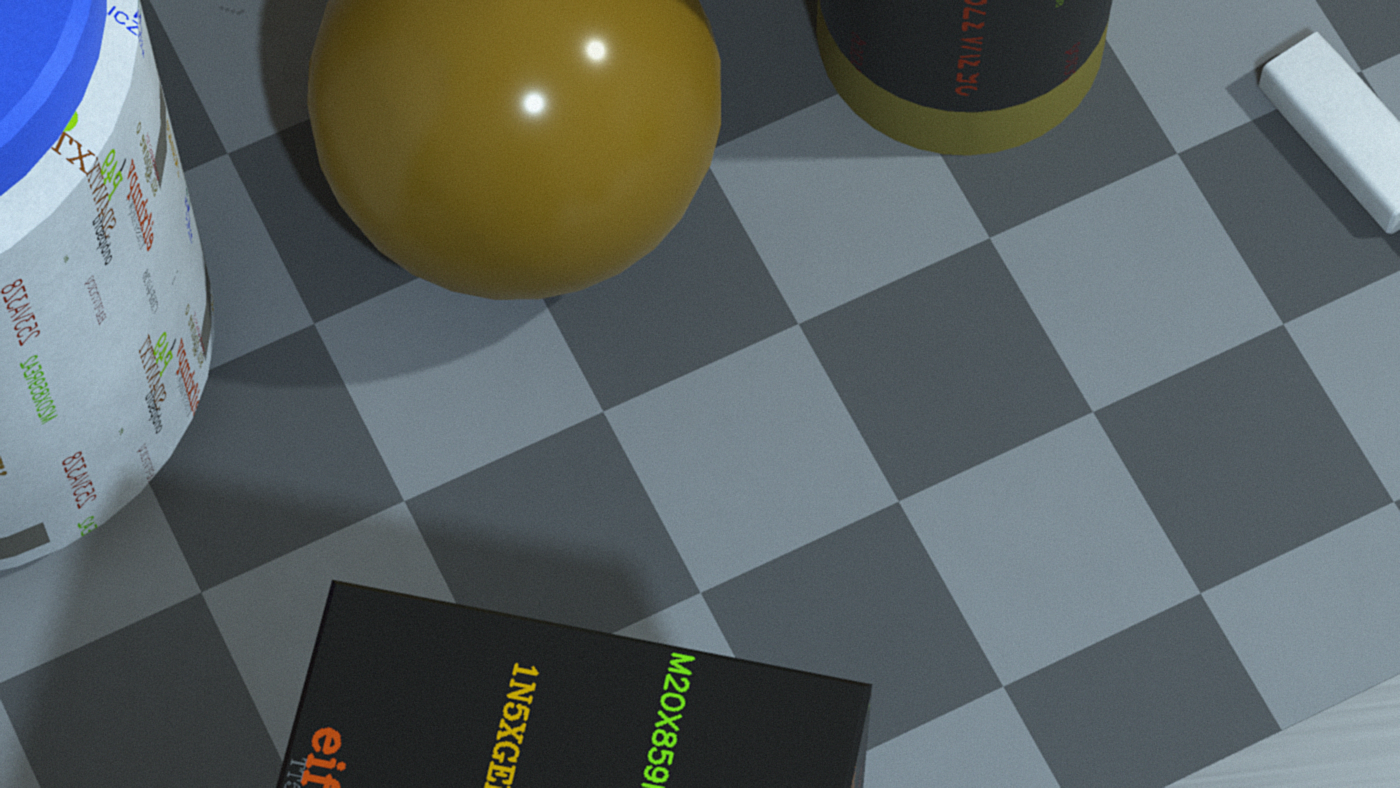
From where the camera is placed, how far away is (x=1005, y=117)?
0.682 m

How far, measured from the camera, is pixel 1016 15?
2.136ft

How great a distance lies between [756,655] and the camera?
653mm

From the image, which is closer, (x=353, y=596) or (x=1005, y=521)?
(x=353, y=596)

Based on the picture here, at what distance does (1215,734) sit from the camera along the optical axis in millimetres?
647

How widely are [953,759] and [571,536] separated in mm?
72

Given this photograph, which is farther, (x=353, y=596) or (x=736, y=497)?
(x=736, y=497)

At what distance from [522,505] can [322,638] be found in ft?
0.550

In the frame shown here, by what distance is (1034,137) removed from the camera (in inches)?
27.26

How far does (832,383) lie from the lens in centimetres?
67.4

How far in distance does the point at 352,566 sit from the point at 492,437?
0.032 metres

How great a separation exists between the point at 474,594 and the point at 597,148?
0.256ft

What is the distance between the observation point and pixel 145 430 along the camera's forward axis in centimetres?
64.7

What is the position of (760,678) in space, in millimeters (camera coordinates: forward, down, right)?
(496, 34, 7)

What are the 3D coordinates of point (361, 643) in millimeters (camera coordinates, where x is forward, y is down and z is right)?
(498, 30, -41)

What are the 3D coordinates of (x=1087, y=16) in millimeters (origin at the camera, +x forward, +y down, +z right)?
(666, -62, 63)

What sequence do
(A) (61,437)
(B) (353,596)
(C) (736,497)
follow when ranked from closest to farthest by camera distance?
(B) (353,596) → (A) (61,437) → (C) (736,497)

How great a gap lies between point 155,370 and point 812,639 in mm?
113

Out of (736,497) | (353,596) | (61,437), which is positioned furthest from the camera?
(736,497)

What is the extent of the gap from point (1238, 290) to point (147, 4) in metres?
0.193

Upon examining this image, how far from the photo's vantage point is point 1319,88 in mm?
687

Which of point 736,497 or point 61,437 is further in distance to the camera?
point 736,497

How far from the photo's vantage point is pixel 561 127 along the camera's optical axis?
0.628 metres
